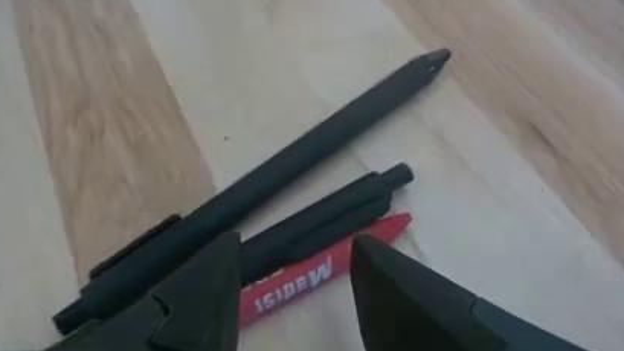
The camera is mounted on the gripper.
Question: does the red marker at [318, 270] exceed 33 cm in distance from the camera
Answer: No.

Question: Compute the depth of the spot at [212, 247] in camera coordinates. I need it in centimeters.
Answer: Close to 9.5 cm.

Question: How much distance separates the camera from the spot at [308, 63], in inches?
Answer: About 6.9 in.

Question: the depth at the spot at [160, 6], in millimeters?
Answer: Depth: 190 mm.

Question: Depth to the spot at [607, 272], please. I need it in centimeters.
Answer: Somewhere near 14.0 cm.

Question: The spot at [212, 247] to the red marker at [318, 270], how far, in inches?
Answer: They're about 1.8 in apart.

